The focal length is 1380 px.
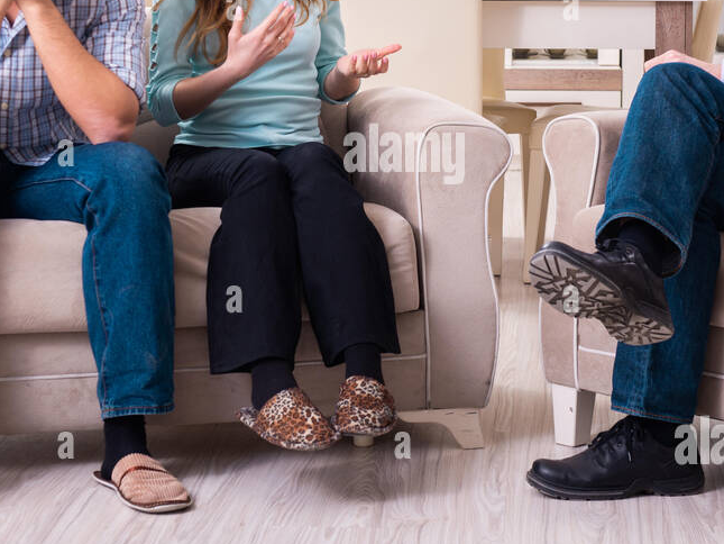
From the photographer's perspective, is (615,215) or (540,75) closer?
(615,215)

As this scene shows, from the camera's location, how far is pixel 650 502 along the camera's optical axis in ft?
6.65

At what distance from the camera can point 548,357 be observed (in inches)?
89.2

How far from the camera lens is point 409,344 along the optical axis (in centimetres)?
219

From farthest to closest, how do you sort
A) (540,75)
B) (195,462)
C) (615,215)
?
(540,75) → (195,462) → (615,215)

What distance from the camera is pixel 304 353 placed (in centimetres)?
215

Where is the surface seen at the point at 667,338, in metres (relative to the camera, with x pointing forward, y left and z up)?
(1.90, -0.42, -0.09)

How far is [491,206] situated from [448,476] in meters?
1.50

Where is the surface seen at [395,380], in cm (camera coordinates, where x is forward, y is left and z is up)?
(220, -5, -17)

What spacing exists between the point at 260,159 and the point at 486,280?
1.34 ft

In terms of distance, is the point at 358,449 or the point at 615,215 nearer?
the point at 615,215

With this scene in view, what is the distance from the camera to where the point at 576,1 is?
3.36 metres

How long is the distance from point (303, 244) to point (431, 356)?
0.29 m

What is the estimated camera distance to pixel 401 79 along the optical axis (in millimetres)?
3386

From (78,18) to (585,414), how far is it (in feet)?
3.43

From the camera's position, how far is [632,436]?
6.74 ft

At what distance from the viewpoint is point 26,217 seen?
2.14 metres

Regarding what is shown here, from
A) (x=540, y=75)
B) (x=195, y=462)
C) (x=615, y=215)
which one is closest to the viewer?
(x=615, y=215)

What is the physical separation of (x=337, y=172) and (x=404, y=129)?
0.15 m

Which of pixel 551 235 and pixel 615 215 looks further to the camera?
pixel 551 235

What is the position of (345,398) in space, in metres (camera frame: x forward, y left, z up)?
(2.00, 0.02, -0.18)

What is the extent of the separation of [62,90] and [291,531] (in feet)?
2.43

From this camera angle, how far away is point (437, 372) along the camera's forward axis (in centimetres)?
221
